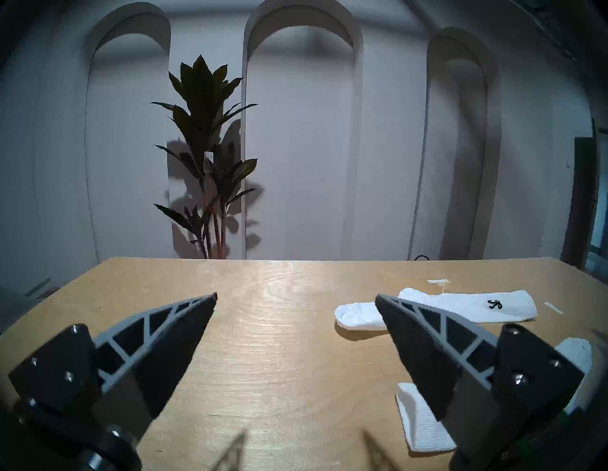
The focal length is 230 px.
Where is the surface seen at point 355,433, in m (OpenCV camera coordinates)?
(0.043, 0.153, 0.155)

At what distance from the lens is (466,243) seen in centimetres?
204.3

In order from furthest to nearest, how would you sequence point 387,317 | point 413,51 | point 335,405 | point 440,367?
point 413,51
point 335,405
point 387,317
point 440,367

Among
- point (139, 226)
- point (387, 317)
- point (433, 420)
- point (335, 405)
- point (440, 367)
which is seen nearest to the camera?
point (440, 367)

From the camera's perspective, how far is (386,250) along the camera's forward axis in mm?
1770

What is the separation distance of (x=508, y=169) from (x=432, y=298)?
2.177 meters

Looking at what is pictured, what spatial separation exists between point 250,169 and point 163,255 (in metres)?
1.017

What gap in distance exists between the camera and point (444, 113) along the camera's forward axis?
172.9cm

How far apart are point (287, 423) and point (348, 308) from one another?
15.1 cm

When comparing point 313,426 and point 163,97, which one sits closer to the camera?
point 313,426

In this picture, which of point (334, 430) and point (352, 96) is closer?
point (334, 430)

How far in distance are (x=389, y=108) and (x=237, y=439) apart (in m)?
1.824

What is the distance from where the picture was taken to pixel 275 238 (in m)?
1.855

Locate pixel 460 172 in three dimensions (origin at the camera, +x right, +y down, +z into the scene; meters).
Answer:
(1.407, -0.536, 1.865)

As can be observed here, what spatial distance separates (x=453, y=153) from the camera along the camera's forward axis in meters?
1.817

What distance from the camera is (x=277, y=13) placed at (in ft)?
4.678

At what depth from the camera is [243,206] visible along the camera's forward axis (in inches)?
65.13

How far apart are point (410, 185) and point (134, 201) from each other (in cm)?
208.6

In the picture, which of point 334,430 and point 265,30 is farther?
point 265,30

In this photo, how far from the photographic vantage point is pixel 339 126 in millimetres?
1680

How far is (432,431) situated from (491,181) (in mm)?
2335

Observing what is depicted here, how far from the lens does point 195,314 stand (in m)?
0.092

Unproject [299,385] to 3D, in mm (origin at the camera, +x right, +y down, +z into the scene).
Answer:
(0, 139, 201)
